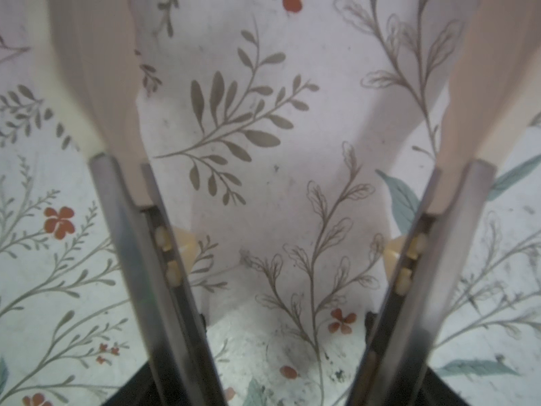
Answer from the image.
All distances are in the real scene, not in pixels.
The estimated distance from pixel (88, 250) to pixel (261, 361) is 89 millimetres.
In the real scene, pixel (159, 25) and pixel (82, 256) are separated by 95 millimetres, point to point.
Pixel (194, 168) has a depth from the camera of 94 millimetres.
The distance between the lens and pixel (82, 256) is 106 millimetres.
